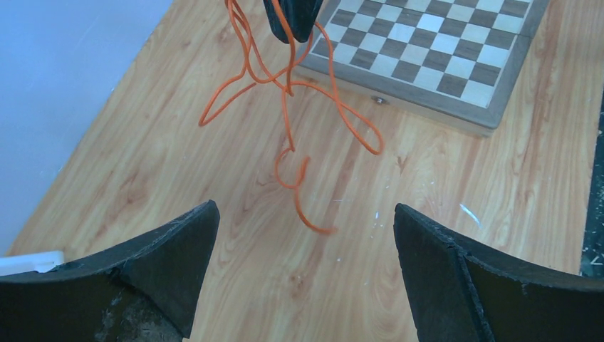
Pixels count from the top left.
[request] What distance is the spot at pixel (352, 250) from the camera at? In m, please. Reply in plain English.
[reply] The z-distance from the camera to the spot at pixel (352, 250) is 0.365 meters.
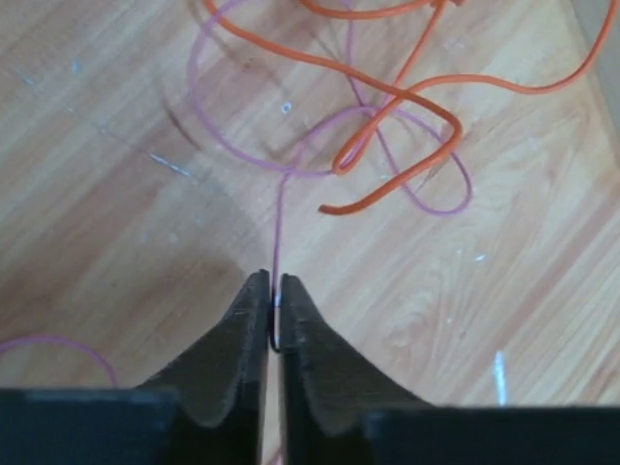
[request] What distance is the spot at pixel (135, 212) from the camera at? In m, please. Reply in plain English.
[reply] The z-distance from the camera to the spot at pixel (135, 212) is 0.144 meters.
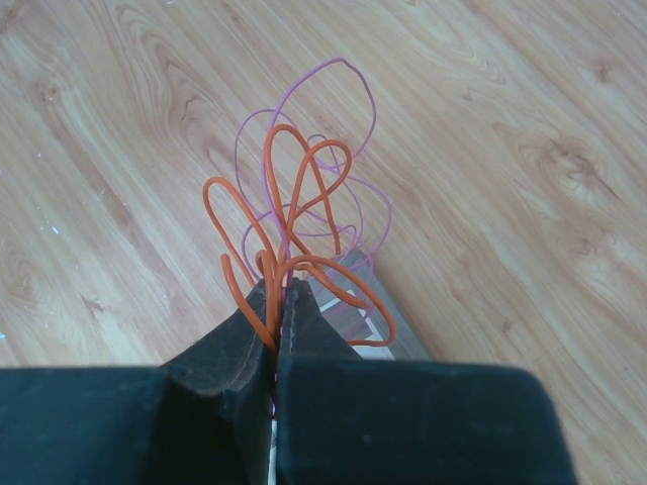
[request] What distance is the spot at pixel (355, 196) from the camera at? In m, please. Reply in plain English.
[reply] The z-distance from the camera to the spot at pixel (355, 196) is 0.329 meters.
